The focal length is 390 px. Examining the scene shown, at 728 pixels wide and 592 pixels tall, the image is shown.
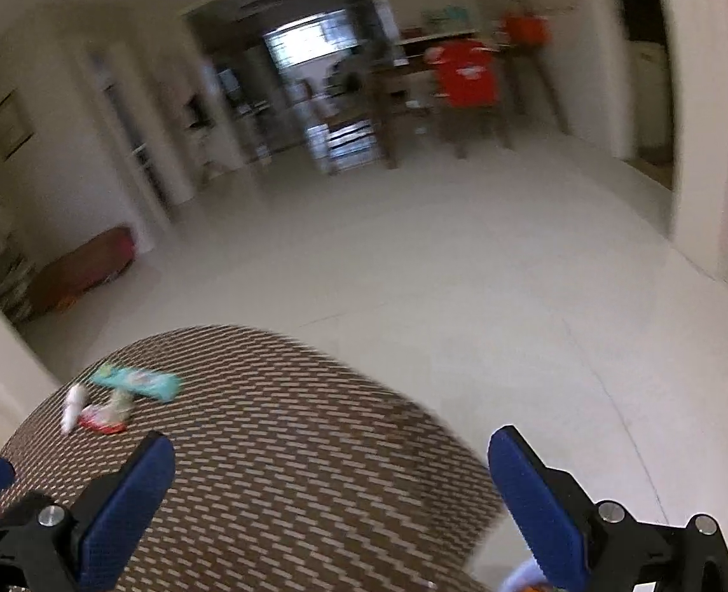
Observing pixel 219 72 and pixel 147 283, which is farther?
pixel 219 72

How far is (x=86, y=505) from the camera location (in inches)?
2.44

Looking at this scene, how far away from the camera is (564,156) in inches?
91.45

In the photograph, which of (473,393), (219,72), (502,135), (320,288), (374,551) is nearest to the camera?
(374,551)

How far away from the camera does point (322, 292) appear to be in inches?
68.56

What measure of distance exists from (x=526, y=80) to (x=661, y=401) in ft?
10.092

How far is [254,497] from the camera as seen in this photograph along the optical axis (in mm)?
234

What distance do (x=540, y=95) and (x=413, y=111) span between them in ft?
4.947

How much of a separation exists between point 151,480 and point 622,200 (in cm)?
225.9

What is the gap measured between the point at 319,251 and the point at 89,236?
2.397m

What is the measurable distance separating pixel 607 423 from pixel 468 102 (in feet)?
7.479

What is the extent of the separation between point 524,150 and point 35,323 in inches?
174.54

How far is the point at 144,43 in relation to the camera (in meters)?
3.328

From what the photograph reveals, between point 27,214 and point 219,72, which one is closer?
point 27,214

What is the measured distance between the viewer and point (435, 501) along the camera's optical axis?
23.4 centimetres

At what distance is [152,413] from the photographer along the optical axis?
32.2cm

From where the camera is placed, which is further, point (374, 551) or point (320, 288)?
point (320, 288)

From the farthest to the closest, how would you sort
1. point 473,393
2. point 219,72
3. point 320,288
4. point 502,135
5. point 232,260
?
point 219,72 > point 502,135 > point 232,260 > point 320,288 > point 473,393

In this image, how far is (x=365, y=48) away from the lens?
13.975 feet

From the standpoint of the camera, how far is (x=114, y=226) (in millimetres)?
2893

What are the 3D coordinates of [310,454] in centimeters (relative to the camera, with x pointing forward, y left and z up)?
(25.4, 3.6, -10.9)

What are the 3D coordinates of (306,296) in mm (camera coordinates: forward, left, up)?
(1747, 257, 1)

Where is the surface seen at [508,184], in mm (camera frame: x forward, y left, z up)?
(2155, -856, 667)
